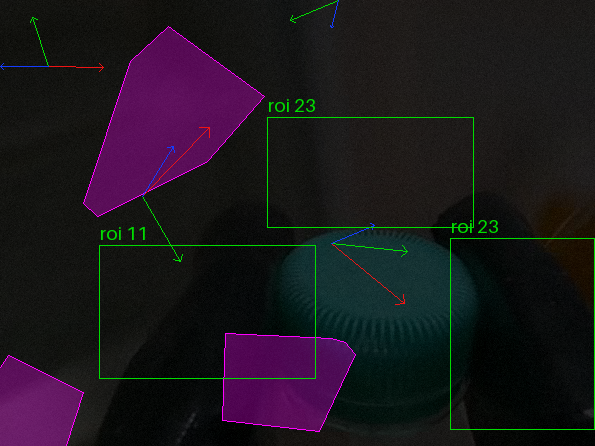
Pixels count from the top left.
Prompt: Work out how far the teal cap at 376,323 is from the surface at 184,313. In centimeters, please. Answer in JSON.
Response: {"result_cm": 2.4}

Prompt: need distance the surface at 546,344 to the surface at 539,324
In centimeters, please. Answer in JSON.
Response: {"result_cm": 0.3}

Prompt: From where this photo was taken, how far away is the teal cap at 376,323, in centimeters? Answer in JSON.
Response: {"result_cm": 7.4}

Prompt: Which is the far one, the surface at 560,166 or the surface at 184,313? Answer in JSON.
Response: {"result": "surface at 560,166"}

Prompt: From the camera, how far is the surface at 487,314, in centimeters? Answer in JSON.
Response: {"result_cm": 7.7}

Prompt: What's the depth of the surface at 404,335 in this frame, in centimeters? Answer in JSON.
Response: {"result_cm": 7.3}

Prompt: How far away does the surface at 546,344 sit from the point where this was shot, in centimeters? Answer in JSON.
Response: {"result_cm": 6.4}

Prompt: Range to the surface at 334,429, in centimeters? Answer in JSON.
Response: {"result_cm": 8.1}

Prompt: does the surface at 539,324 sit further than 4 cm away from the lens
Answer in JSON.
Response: {"result": true}

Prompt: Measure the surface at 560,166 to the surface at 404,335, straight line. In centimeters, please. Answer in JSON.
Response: {"result_cm": 28.1}

